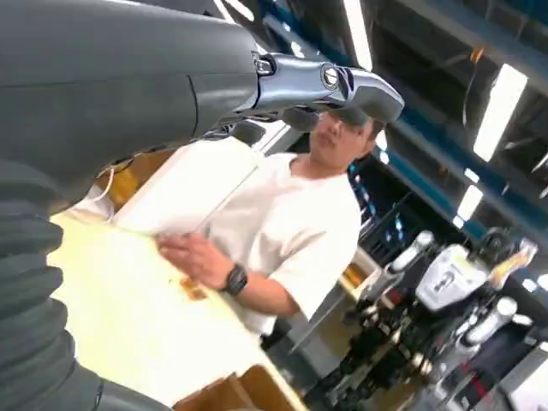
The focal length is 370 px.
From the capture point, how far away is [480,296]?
68.21 inches

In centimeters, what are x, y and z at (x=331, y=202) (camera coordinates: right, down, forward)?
(15.7, -0.8, 99.1)

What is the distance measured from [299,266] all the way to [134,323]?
481 mm

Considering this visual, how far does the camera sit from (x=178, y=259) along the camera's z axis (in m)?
0.681

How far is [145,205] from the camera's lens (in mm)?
649

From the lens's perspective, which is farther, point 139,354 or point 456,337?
point 456,337

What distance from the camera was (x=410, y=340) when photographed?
1.849 m

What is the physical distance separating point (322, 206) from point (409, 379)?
4.378ft

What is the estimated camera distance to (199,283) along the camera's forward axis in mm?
700

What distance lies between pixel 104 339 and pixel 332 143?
2.368 ft

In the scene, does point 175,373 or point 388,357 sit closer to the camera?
point 175,373

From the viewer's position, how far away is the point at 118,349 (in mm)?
419

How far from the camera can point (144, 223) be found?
673mm

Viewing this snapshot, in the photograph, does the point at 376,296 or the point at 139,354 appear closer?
the point at 139,354

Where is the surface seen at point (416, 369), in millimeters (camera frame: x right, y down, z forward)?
(716, 823, 1799)

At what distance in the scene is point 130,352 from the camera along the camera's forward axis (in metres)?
0.429

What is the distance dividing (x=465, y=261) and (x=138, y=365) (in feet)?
5.884
